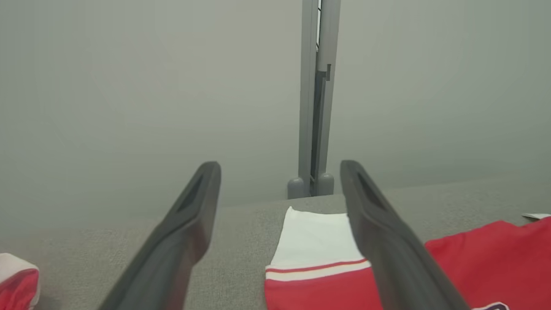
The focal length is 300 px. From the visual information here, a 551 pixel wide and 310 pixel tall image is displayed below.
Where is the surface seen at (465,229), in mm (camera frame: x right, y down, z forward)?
(225, 89, 349)

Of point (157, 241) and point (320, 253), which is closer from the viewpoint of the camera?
point (157, 241)

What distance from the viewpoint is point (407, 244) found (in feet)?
0.230

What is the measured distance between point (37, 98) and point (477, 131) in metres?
0.976

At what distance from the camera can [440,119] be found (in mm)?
707

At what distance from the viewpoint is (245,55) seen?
586mm

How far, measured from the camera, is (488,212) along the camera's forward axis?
385mm

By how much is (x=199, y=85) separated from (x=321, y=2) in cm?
28.9

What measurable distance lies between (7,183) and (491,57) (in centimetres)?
109.9

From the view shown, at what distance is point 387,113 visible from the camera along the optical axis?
687mm

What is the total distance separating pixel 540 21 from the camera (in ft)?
2.041

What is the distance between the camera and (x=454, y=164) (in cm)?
76.8

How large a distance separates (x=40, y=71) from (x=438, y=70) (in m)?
0.805

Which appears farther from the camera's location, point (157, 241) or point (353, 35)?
point (353, 35)

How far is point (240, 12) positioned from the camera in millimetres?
552

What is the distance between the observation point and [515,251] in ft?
0.998

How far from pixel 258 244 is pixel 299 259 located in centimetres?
5.6

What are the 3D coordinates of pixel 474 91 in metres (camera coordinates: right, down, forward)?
(0.468, -0.149, 0.683)

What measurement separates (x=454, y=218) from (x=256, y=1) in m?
0.480

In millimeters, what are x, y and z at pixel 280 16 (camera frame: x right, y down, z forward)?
(9, -261, 562)

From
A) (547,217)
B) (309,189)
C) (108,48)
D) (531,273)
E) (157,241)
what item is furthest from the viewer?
(309,189)

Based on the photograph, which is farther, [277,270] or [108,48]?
[108,48]

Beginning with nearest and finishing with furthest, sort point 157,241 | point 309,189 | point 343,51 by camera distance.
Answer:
1. point 157,241
2. point 343,51
3. point 309,189
